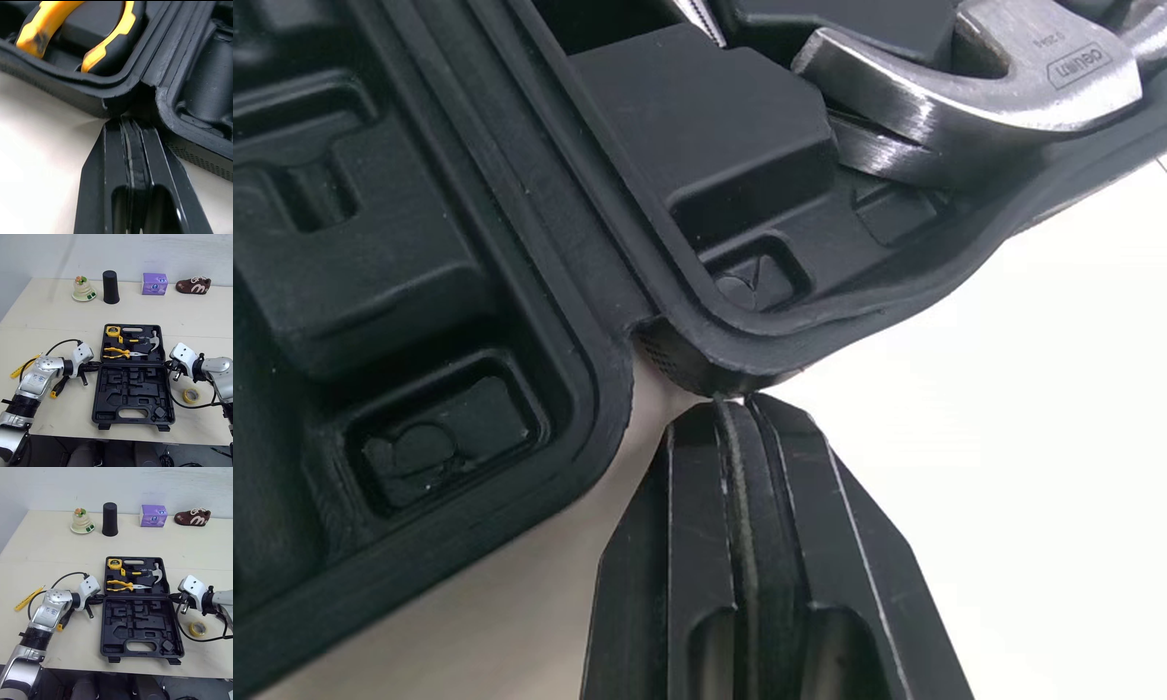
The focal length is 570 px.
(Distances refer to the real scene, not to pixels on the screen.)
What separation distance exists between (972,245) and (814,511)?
0.065 meters

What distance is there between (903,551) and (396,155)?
0.288 ft

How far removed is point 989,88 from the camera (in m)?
0.108

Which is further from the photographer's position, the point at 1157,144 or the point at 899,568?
the point at 1157,144

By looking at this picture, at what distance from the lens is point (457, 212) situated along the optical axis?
81 mm

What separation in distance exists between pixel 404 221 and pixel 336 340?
1.9 cm

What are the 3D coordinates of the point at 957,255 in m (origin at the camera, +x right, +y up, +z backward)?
(0.046, 0.017, -0.102)

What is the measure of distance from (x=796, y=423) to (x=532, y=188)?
2.03 inches

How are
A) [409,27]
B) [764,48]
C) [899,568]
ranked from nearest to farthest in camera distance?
1. [899,568]
2. [409,27]
3. [764,48]

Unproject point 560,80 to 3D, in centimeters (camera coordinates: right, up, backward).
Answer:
(-2.2, 4.3, -8.8)

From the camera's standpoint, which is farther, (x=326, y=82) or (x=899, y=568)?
(x=326, y=82)

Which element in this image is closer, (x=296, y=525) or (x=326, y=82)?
(x=296, y=525)

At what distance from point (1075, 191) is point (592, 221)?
9.7 centimetres

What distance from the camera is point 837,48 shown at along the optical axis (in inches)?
4.12

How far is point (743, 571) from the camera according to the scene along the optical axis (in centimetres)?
6.1

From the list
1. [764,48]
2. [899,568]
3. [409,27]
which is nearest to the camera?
[899,568]

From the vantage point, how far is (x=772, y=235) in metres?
0.104

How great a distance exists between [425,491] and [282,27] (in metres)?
0.077

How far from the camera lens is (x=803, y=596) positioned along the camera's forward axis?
0.191 feet

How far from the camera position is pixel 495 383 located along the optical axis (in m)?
0.086

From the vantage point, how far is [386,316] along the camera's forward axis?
7.8cm

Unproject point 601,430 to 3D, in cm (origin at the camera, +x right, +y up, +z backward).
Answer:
(-1.2, -1.0, -7.3)

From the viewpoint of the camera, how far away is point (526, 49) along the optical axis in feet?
0.300
